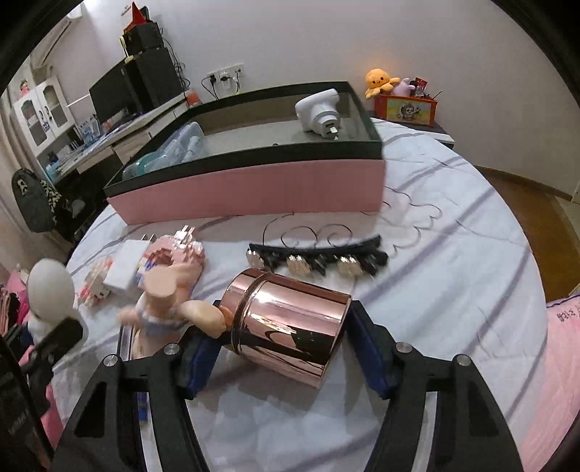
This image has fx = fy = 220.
For the spot at (225, 142) versus the spot at (391, 384), closer to the camera is the spot at (391, 384).
For the spot at (139, 231) versus the spot at (150, 251), closer to the camera is the spot at (150, 251).
By my estimate, the spot at (455, 229) is 0.132 meters from the camera.
